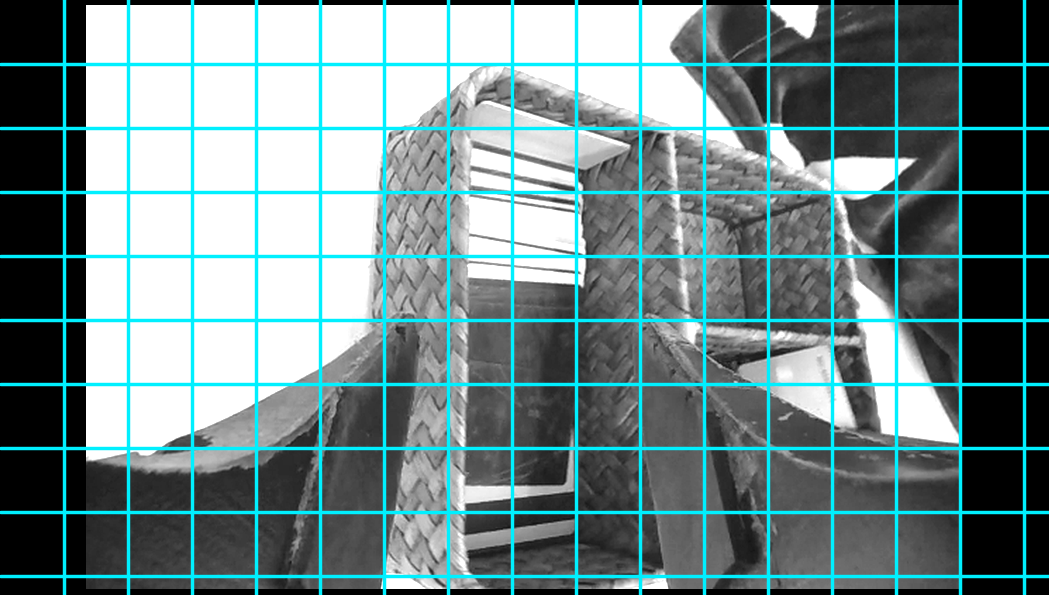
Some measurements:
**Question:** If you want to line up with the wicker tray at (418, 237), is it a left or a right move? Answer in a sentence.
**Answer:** To grasp the wicker tray at (418, 237), the jaws have to slide left.

